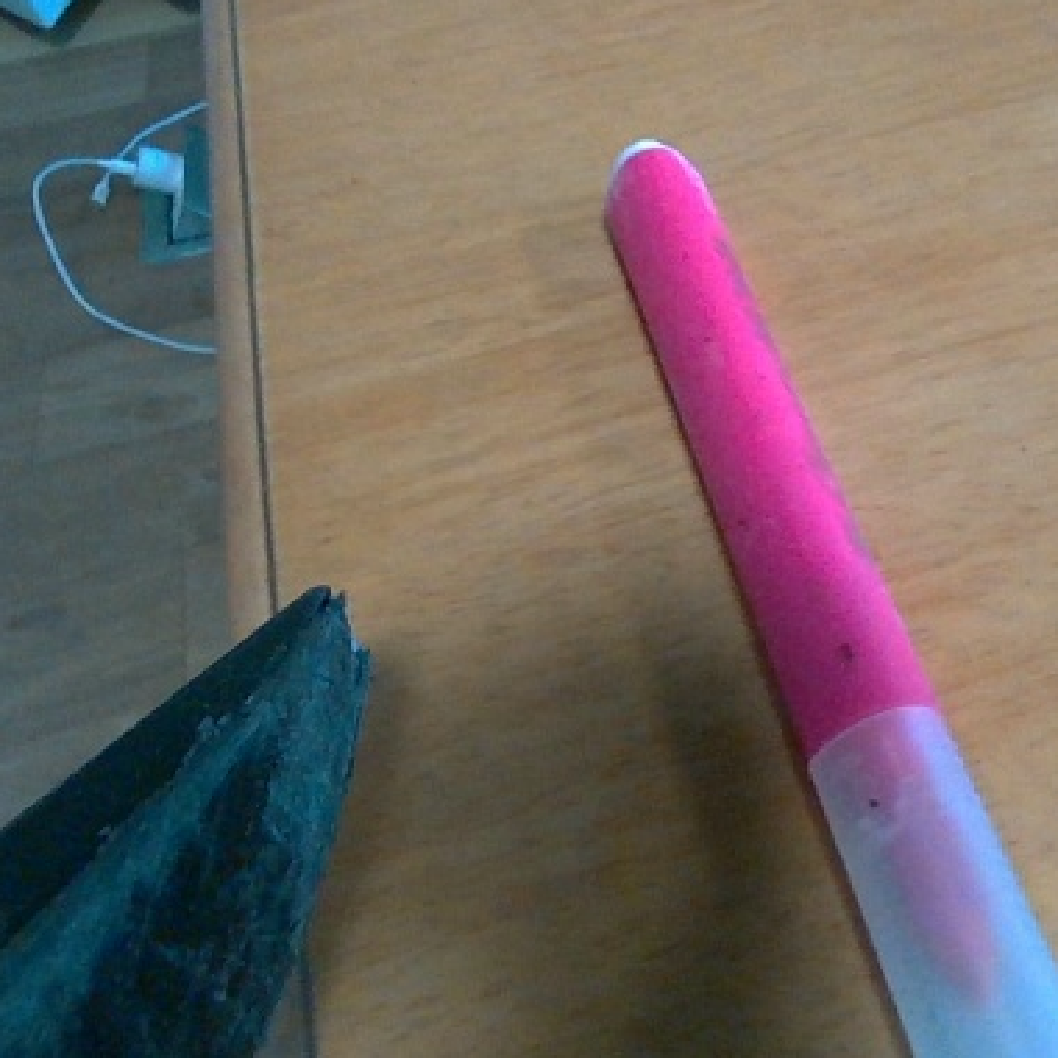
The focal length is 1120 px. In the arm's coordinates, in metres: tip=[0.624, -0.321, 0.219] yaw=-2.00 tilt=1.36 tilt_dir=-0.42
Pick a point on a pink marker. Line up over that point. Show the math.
Pink marker: pixel (959, 945)
Spot straight below the gripper: (799, 719)
Offset right in the image ≈ 0.013 m
Offset up in the image ≈ -0.023 m
Image right, in the arm's axes = (cos(yaw), sin(yaw)) = (cos(-2.00), sin(-2.00)) = (-0.416, -0.909)
Image up, in the arm's axes = (-sin(yaw), cos(yaw)) = (0.909, -0.416)
Move = offset right · image right + offset up · image up = 0.013 · (-0.416, -0.909) + (-0.023) · (0.909, -0.416) = (-0.026, -0.002) m
Target = tip + move = (0.624, -0.321) + (-0.026, -0.002) = (0.598, -0.323) m
Length of the move = √((-0.026)² + (-0.002)²) = 0.026 m
Lined up before moving (within 0.02 m)? 0.026 ≥ 0.02, so no
